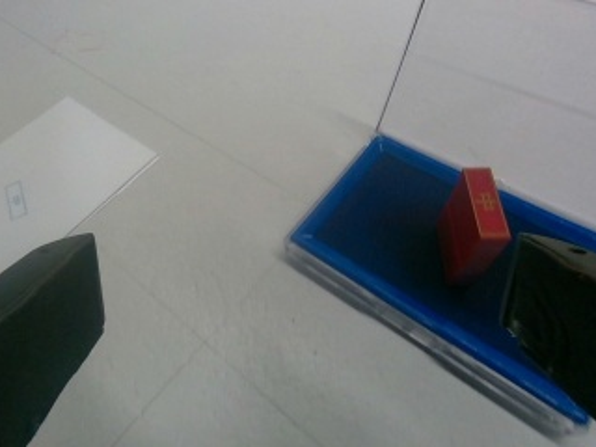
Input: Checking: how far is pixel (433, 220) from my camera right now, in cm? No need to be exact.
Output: 20 centimeters.
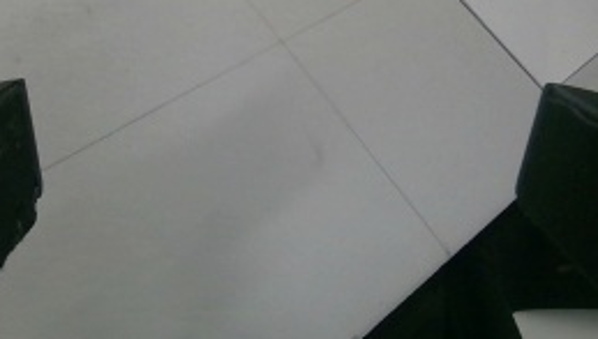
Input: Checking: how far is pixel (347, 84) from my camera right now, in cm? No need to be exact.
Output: 21 centimeters.
